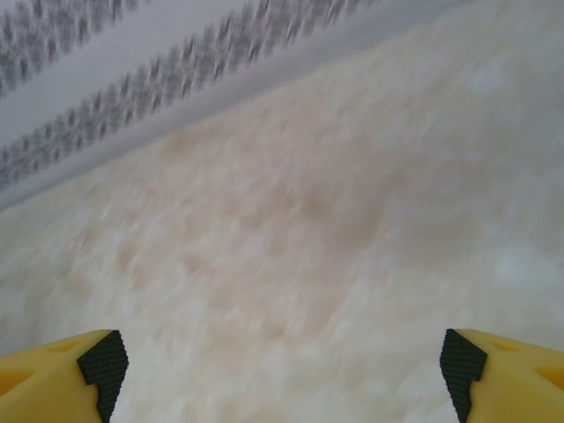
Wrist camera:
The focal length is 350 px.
[INFO] the spot at 498,348 depth (from camera) (mm): 76
[INFO] camera range to the spot at 479,271 (mm): 269
[INFO] the spot at 233,32 camera depth (mm): 454
[INFO] the spot at 537,221 observed depth (mm): 267
[INFO] d(the spot at 498,348, the spot at 537,221) (mm): 244
